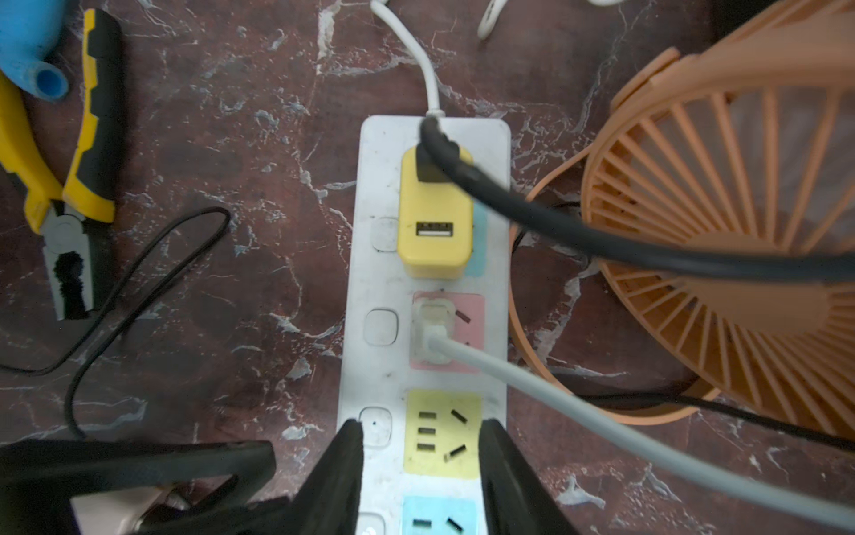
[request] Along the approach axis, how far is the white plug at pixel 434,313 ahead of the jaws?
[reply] 56 millimetres
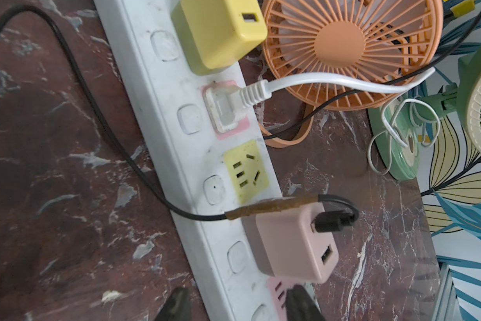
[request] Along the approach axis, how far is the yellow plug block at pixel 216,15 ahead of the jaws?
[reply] 90 millimetres
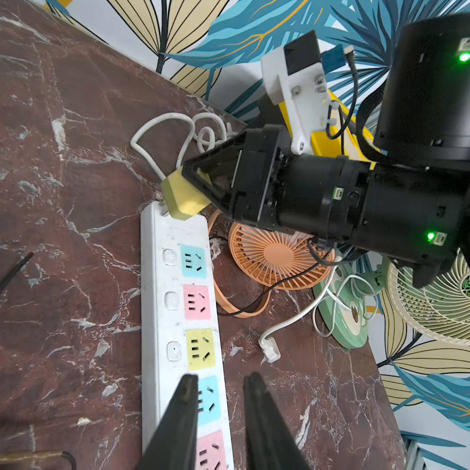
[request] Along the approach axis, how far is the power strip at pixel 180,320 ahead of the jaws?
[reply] 129 millimetres
